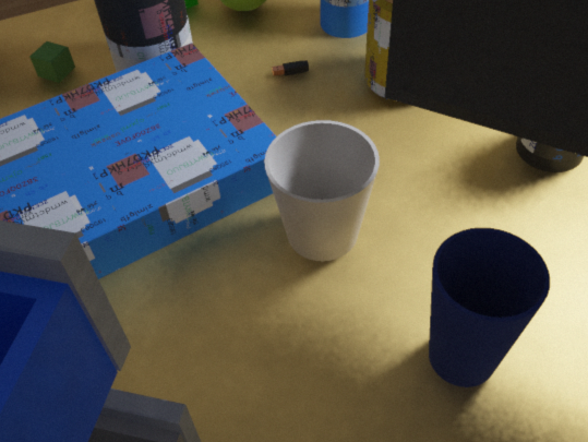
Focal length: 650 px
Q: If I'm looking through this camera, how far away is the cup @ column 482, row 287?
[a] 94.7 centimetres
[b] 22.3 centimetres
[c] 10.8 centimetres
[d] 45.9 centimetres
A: [d]
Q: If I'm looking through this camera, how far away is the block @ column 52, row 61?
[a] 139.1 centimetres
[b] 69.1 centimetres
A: [b]
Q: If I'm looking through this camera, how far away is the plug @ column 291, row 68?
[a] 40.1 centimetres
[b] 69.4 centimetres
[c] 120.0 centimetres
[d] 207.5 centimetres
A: [b]
